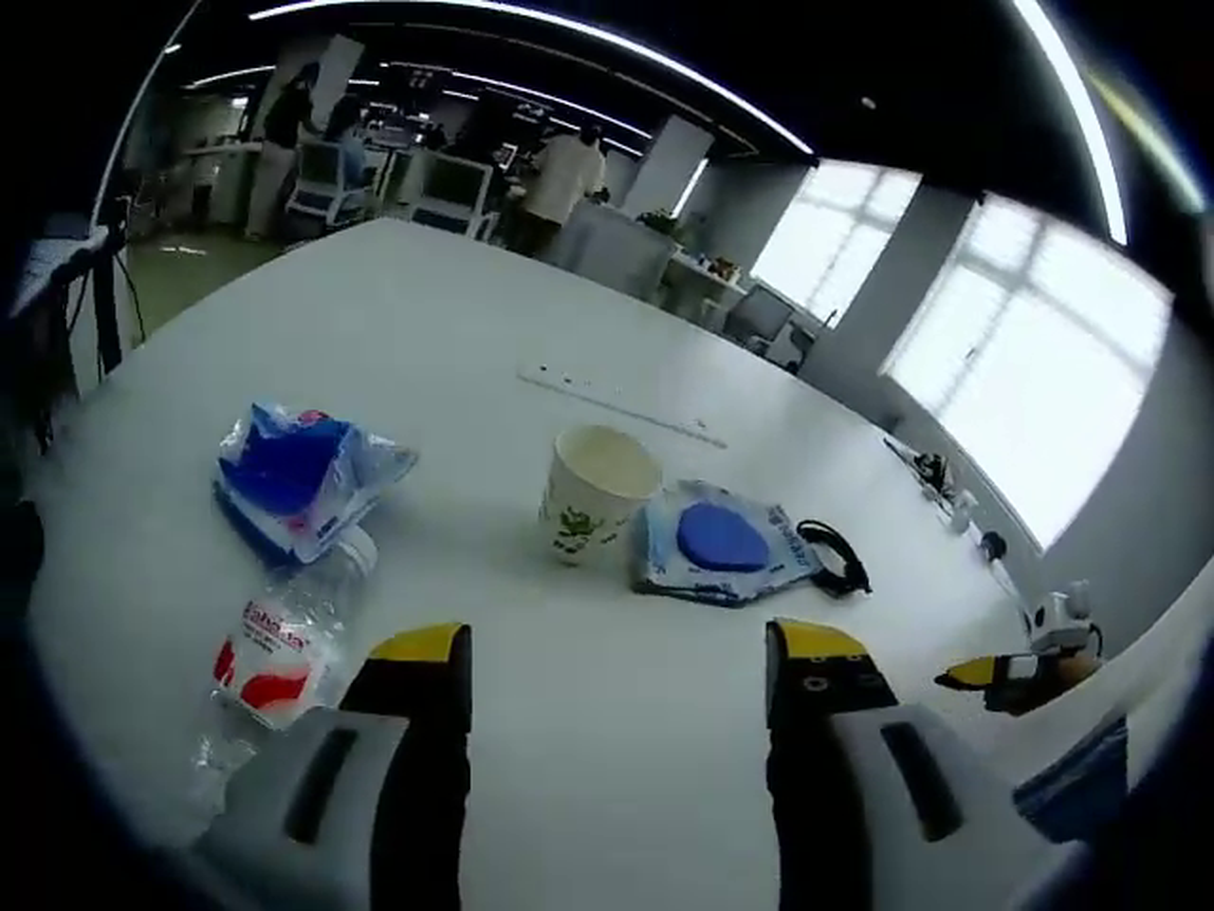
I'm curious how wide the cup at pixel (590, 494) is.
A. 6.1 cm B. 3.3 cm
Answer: A.
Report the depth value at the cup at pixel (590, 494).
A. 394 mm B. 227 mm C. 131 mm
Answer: B.
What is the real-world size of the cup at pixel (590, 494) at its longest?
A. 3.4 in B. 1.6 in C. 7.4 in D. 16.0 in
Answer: A.
